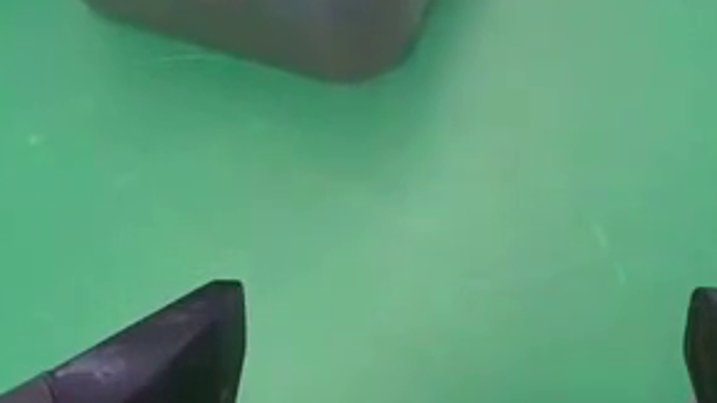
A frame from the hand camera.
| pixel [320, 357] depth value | 22.8 cm |
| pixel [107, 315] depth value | 23.9 cm |
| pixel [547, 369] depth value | 22.1 cm |
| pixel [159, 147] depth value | 25.5 cm |
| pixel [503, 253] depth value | 23.2 cm |
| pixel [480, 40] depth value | 25.4 cm |
